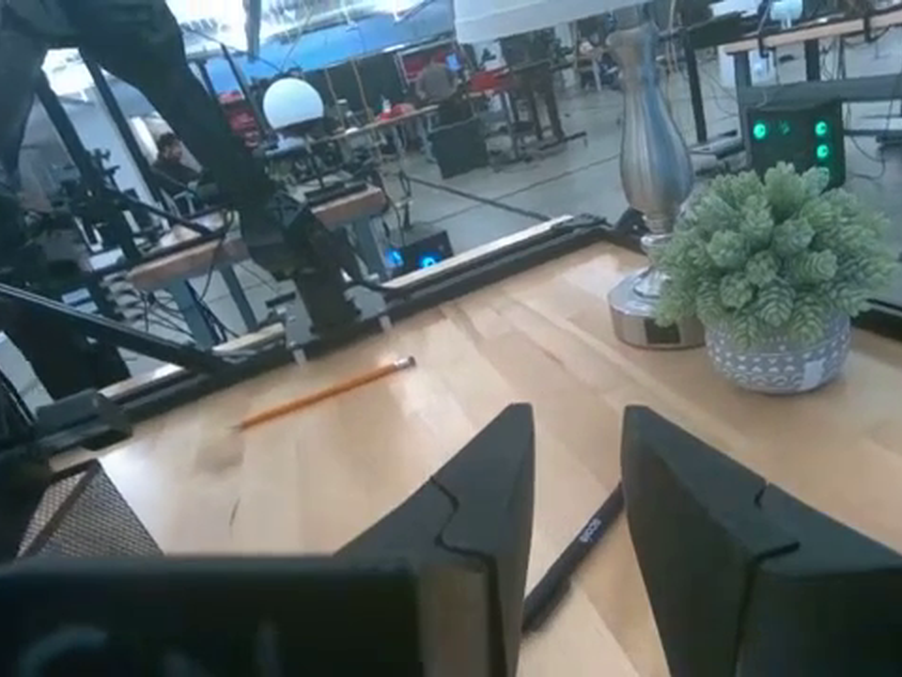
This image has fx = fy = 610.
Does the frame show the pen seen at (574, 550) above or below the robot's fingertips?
The pen seen at (574, 550) appears below the robot's fingertips in the frame.
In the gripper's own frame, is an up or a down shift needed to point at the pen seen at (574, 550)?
For pointing at the pen seen at (574, 550), the required vertical shift in the gripper's own frame is down.
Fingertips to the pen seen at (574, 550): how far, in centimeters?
The fingertips are 24.6 centimeters from the pen seen at (574, 550).
